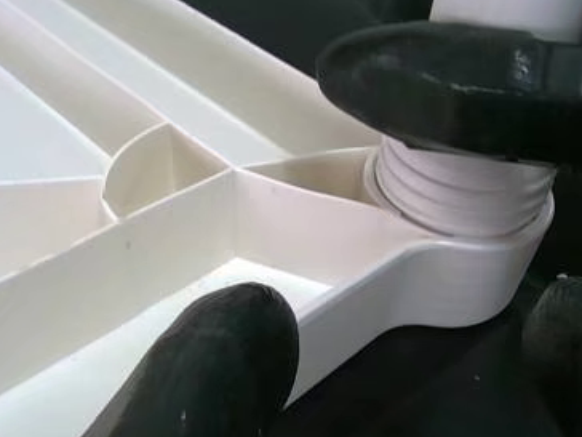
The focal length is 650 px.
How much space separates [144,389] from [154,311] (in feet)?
0.353

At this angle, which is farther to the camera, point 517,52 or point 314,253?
point 314,253

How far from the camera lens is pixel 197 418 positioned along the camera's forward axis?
0.065m

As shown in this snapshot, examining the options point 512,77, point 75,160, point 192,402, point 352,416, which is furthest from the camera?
point 75,160

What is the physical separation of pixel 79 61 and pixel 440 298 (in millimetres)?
143

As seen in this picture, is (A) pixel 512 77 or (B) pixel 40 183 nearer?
(A) pixel 512 77

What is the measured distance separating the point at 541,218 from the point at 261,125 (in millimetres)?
114

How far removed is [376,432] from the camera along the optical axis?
0.485 ft

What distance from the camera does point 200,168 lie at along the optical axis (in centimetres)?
18.8

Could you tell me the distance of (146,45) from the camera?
0.285 m

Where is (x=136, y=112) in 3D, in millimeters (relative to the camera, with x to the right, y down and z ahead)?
(-46, -32, 209)

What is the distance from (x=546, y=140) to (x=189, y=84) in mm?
178

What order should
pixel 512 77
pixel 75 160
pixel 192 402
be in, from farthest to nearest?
pixel 75 160, pixel 512 77, pixel 192 402

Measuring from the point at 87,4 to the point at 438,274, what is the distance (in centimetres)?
22.8

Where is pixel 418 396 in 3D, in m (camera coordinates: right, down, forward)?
(0.032, 0.044, 0.156)

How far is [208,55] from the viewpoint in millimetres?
254

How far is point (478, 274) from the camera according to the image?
0.522 feet

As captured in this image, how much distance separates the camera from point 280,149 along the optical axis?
9.29 inches

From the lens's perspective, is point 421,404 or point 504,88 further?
point 421,404

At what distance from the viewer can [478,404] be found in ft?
0.505

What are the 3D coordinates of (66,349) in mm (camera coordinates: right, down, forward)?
(-53, 32, 161)

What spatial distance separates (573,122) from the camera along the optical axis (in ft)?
0.375

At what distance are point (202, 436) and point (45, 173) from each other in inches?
7.02
